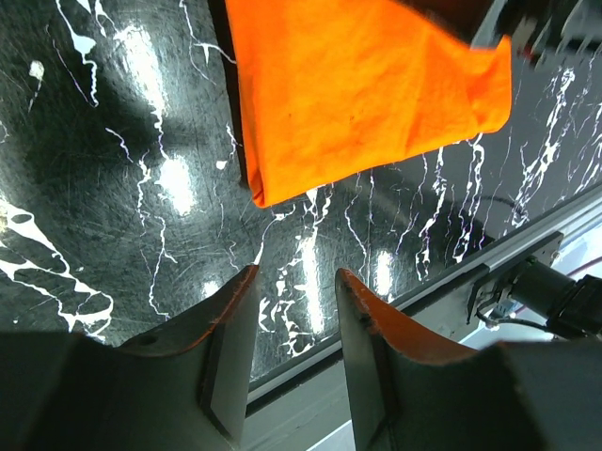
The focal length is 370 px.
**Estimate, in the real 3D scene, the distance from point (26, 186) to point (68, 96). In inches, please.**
The distance is about 2in.

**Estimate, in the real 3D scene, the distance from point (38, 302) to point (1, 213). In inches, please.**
The distance is about 2in.

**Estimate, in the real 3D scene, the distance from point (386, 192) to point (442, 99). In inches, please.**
The distance is about 3in.

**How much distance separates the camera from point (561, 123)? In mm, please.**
Somewhere near 401mm.

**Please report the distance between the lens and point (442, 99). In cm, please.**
I'd say 25cm.

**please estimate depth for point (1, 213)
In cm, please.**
It's roughly 16cm from the lens.

